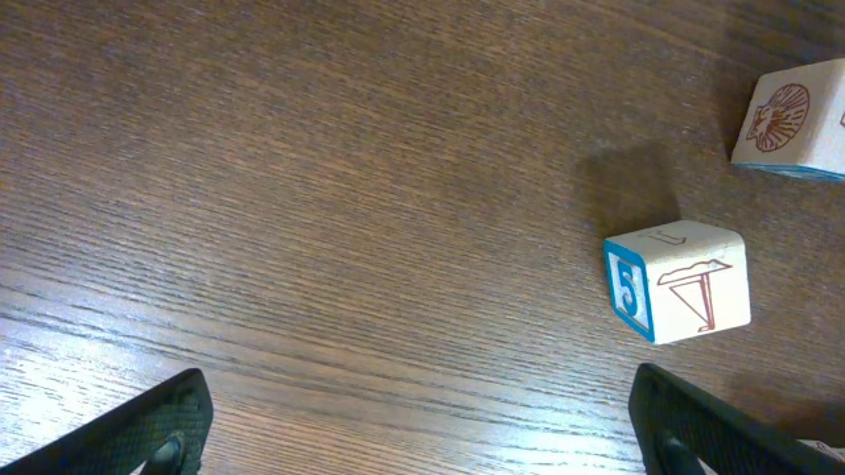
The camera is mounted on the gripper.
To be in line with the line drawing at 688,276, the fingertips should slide 8 centimeters to the right.
